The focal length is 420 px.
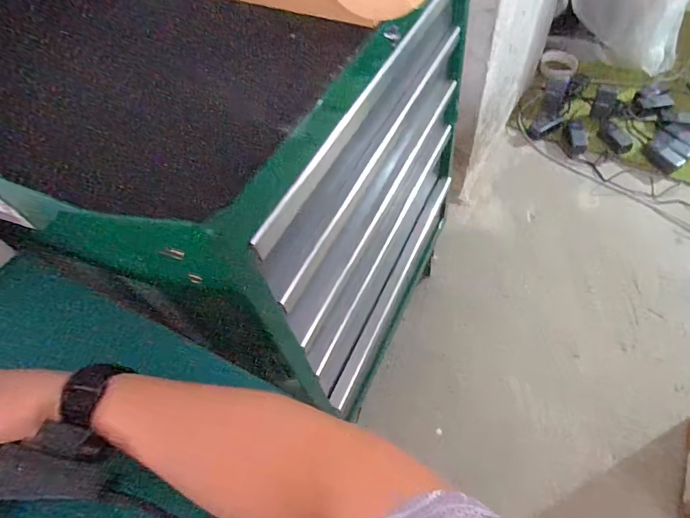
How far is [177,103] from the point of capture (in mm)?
642

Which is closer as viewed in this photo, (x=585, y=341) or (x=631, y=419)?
(x=631, y=419)

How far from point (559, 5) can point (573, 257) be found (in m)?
0.961

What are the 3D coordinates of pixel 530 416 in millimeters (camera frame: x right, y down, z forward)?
(449, 376, 1002)

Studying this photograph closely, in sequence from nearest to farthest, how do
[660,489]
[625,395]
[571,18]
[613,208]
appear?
[660,489] < [625,395] < [613,208] < [571,18]

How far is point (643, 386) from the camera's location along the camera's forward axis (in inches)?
39.91

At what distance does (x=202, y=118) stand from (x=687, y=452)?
1.198m

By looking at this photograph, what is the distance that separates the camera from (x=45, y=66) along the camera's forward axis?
1.528 ft

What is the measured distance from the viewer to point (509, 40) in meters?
1.029

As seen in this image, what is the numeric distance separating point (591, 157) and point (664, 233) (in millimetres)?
359

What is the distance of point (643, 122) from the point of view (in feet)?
4.709

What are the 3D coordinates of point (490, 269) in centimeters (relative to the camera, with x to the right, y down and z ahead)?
(43.0, 2.9, 120.6)

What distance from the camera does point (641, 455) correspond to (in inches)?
36.66

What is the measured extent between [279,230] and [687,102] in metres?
1.805

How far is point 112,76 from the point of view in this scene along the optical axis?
0.554 meters

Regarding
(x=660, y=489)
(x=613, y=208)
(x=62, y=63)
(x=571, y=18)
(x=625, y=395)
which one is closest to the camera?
(x=62, y=63)

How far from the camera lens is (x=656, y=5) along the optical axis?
53.10 inches

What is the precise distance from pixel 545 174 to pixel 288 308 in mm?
1251

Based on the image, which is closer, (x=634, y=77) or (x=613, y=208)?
(x=613, y=208)

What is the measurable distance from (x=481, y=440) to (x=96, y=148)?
3.166 feet

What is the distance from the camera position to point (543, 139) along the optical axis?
1492 millimetres

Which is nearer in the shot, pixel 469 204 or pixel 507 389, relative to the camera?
pixel 507 389

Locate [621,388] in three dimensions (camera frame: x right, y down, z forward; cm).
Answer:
(68.6, 31.9, 101.0)
